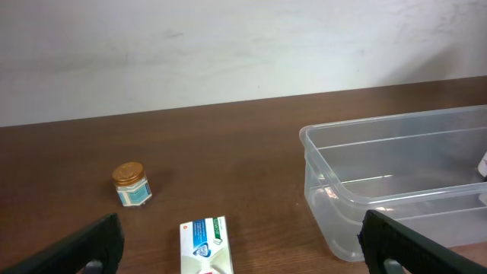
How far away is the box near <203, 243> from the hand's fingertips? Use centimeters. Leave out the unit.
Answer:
17.8
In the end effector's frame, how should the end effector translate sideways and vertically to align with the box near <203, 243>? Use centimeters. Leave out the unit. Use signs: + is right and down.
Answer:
-4.2, 13.6
